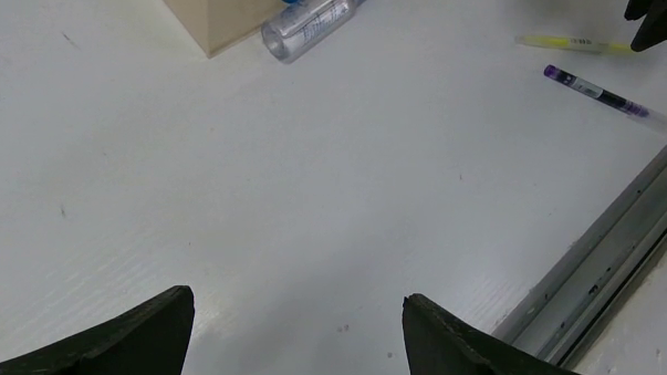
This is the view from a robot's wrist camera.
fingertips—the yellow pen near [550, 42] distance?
I'd put it at 41.8 cm.

